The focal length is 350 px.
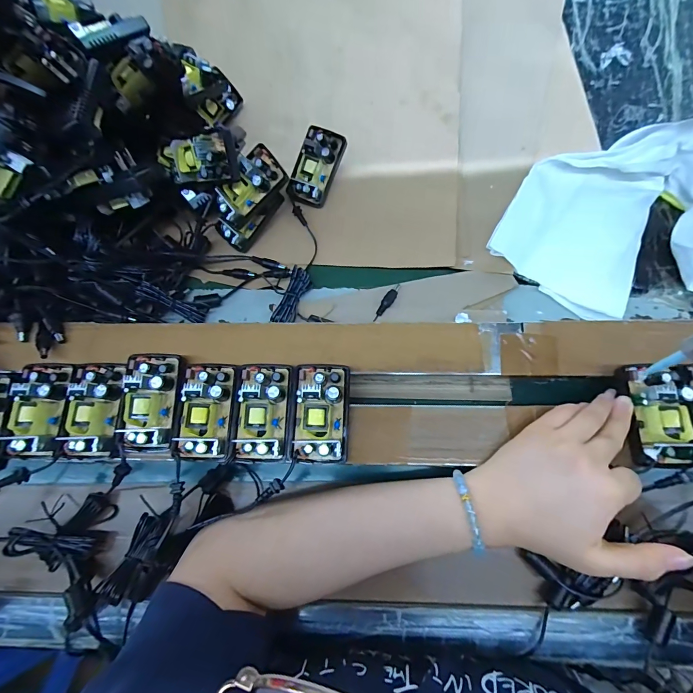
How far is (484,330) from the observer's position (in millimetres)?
323

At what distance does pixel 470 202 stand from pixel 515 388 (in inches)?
8.49

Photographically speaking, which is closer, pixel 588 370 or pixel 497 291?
pixel 588 370

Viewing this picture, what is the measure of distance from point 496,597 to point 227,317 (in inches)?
15.45

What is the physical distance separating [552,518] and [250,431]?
235 millimetres

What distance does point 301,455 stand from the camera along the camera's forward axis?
11.16 inches

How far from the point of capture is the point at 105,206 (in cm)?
35.9

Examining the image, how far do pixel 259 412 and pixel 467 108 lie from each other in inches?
17.26

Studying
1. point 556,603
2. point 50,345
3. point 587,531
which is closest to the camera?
point 587,531

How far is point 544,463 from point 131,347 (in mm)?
361

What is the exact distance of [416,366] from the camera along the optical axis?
321mm

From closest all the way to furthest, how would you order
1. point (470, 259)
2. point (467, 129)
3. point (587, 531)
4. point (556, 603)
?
point (587, 531) < point (556, 603) < point (470, 259) < point (467, 129)

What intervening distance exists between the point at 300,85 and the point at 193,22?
22.5 centimetres

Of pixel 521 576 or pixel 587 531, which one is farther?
pixel 521 576

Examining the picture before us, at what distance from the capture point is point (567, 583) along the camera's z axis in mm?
295

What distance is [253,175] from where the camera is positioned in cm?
35.6

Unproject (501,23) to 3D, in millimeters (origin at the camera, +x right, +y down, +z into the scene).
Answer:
(200, -416, 454)

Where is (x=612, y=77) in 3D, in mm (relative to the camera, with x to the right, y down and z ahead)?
(336, -340, 446)

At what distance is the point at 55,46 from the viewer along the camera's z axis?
338 mm

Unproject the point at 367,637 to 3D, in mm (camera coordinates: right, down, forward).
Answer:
(17, 237, 288)

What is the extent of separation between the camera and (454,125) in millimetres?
433

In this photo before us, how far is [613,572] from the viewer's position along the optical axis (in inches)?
8.81
